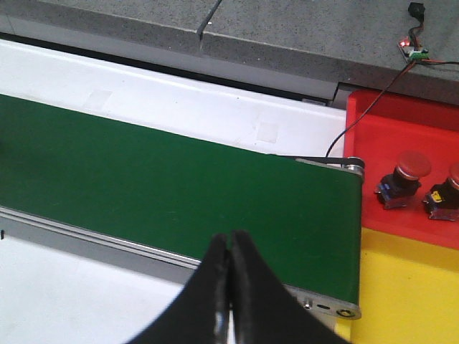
1. How much left-right adjustment before the fingers are lined up with the yellow plastic tray at pixel (408, 286), in meters? Number only. Use signs: + is left.
-0.196
2. Camera-to-yellow plastic tray at pixel (408, 286) range, in meters? Number only.
0.388
3. From the wrist camera's point of view, how high or low is the yellow plastic tray at pixel (408, 286) relative to the gripper's aim, in meters? Number only. Count down as positive.
0.190
